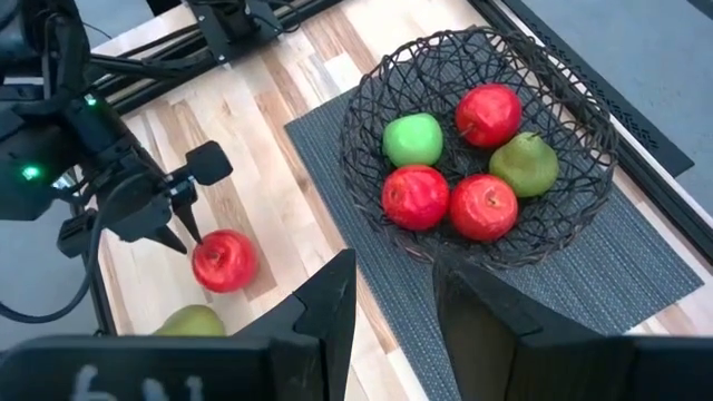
Operator: Pushing it toward the image centre, which direction does the red apple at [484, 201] go: right or left?
Robot: left
Operator: Would the test x > width / 2 evaluate to true for the red apple?
Robot: yes
